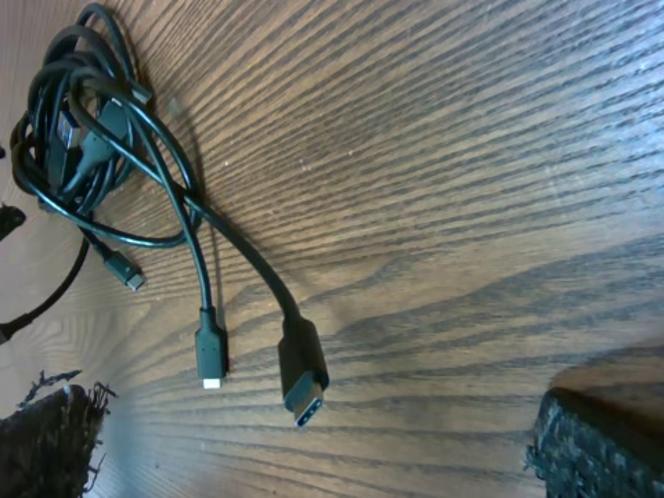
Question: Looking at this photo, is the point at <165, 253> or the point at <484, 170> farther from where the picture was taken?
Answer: point at <165, 253>

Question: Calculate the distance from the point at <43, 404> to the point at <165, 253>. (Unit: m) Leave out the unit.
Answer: 0.150

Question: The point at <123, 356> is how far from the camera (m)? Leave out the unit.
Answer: 0.309

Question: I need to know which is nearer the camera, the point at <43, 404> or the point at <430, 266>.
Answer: point at <43, 404>

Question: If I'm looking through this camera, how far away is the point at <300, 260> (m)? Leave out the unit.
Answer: 0.148

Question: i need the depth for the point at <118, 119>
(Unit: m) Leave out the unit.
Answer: 0.193

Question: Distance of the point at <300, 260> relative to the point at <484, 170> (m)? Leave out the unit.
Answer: 0.070

